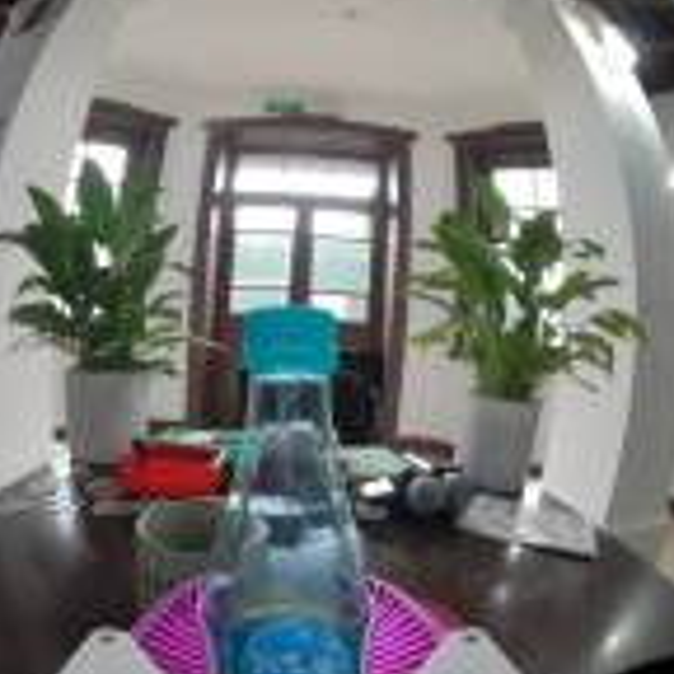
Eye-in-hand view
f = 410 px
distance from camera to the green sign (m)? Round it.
It's about 3.4 m away.
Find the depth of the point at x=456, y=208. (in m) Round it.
Around 3.5 m.
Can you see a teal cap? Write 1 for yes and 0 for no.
1
